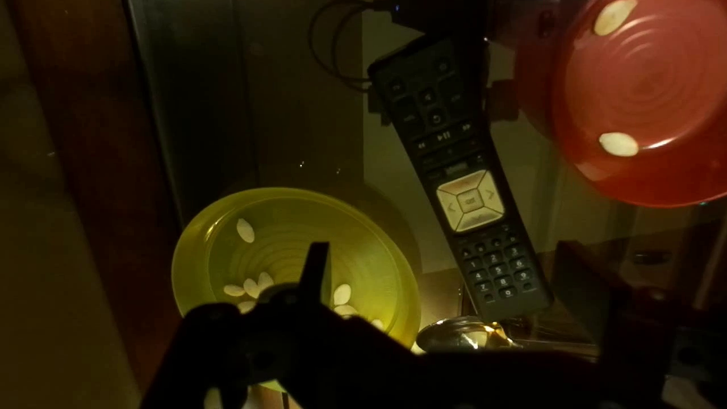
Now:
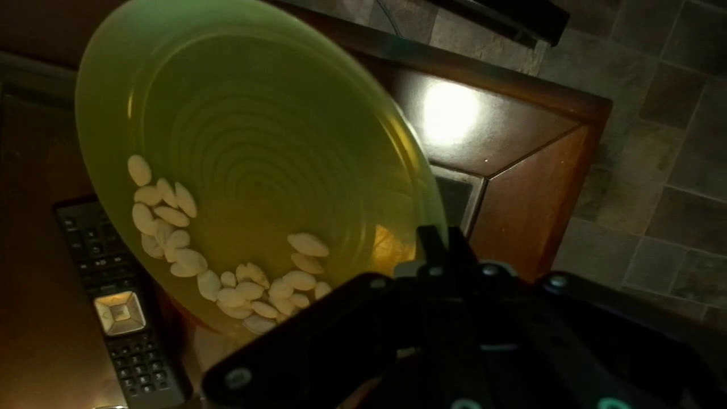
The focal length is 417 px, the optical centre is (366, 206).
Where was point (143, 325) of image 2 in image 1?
[501, 213]
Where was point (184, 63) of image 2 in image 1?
out of view
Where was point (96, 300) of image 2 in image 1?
[439, 188]
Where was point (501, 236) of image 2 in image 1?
out of view
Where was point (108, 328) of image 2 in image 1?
[456, 223]
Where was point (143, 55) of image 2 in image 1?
out of view
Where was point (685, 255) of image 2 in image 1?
out of view
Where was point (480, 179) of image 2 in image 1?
out of view
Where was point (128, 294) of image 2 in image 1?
[480, 174]
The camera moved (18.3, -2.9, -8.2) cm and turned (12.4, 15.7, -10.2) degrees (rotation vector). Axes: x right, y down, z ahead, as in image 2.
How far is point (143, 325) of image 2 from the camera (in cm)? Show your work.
In image 1: (501, 213)
Lens distortion: small
Corrected for the turn = (501, 213) rotated by (-12.4, -15.7, 10.2) degrees = (373, 316)
Parallax in x = 373 - 143 = 230 px
Pixels from centre = 373 - 366 = 7 px
Depth = (focal length * move right - pixels from centre * move ahead) / parallax = (417 * 18.3 - 7 * (-8.2)) / 230 = (7631.1 - (-57.4)) / 230 = 7688.5 / 230 = 33.4 cm
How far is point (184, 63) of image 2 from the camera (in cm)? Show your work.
In image 1: out of view, so can't triangulate
Estimated depth: about 18.2 cm
